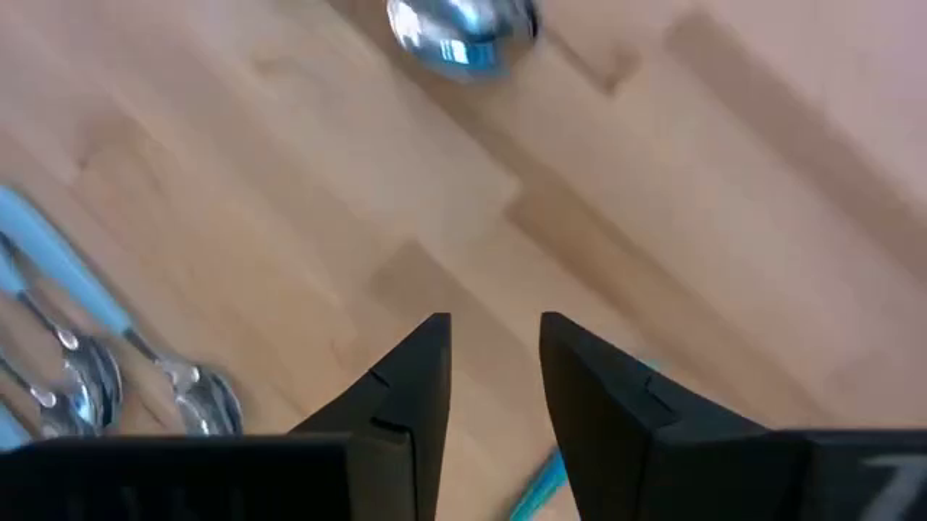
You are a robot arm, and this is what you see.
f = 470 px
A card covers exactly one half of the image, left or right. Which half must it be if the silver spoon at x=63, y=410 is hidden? left
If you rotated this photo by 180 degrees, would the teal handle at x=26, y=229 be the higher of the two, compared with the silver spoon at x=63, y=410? no
